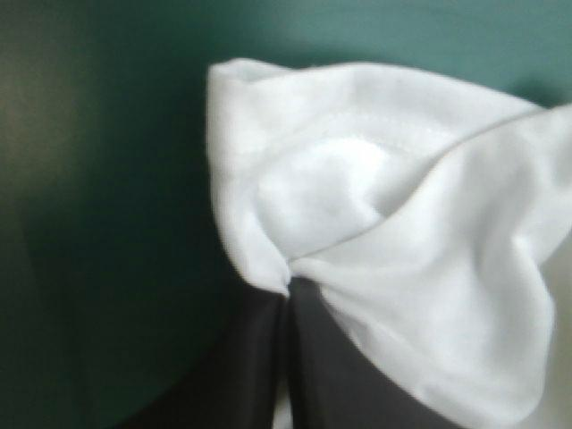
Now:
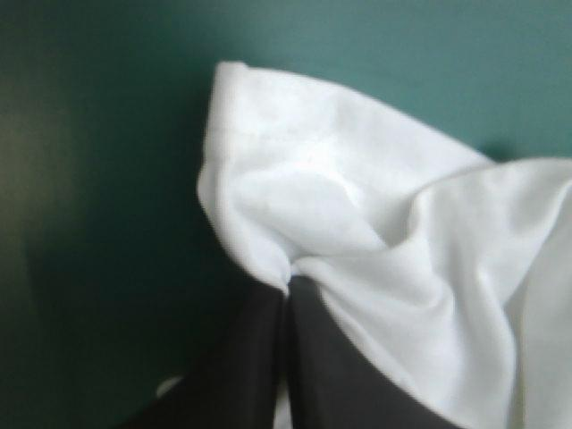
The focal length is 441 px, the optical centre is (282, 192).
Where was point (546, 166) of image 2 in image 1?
out of view
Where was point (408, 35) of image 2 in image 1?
out of view
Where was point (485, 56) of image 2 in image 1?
out of view
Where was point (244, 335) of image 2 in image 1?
on the gripper
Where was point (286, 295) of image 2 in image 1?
on the gripper
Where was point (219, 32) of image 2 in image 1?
out of view
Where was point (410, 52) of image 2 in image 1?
out of view
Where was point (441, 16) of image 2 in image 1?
out of view
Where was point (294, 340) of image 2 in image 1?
on the gripper
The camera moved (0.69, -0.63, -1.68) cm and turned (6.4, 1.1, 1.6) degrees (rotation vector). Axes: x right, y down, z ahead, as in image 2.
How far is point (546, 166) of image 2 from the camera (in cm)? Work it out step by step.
Match in image 1: out of view, so can't triangulate
Estimated depth ~ 11.8 cm
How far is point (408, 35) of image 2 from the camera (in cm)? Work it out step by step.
Match in image 1: out of view, so can't triangulate
Estimated depth ~ 11.3 cm
